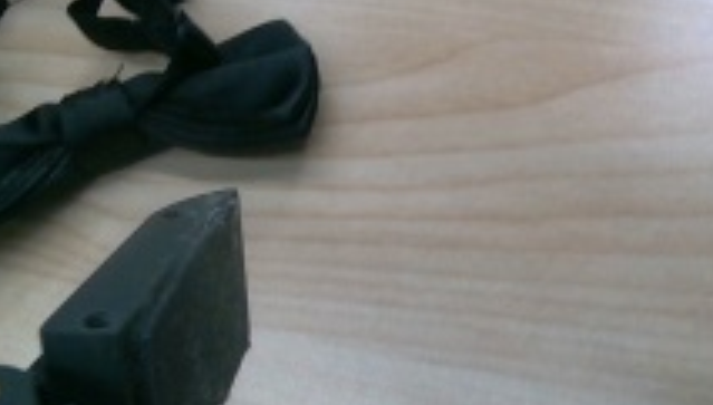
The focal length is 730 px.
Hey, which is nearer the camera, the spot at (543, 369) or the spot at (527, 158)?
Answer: the spot at (543, 369)
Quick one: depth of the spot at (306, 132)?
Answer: 6.4 in
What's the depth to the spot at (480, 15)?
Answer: 7.3 in
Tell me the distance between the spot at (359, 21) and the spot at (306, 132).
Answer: 1.8 in
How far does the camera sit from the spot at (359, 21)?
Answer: 7.6 in
